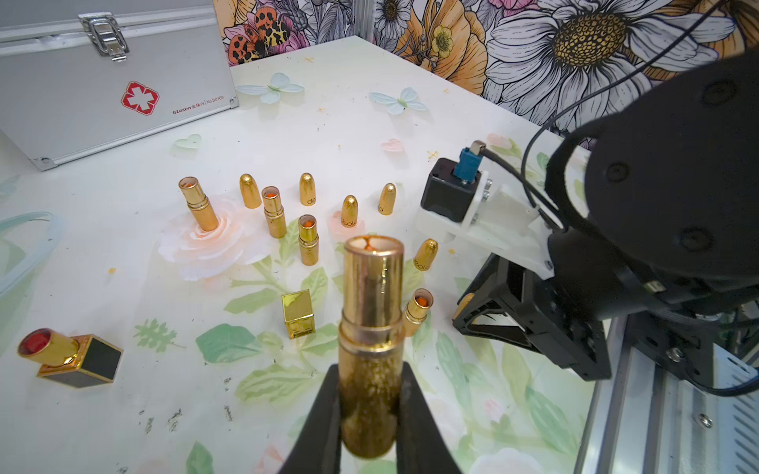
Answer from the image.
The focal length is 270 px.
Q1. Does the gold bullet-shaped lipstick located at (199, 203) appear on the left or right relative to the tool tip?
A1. left

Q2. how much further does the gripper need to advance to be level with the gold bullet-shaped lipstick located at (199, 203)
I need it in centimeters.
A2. 19.0 centimeters

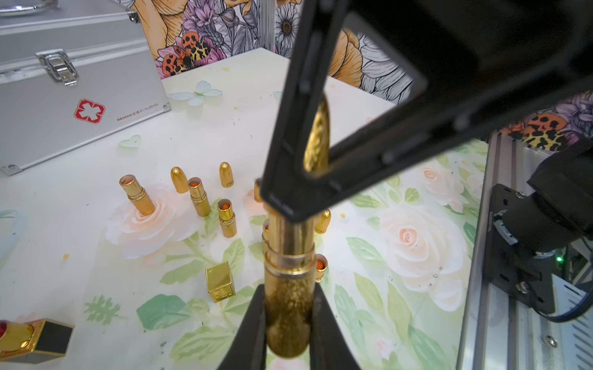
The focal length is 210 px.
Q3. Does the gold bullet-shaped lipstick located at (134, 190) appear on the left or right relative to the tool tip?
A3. left

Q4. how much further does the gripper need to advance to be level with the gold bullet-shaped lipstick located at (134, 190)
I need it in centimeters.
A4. 16.2 centimeters

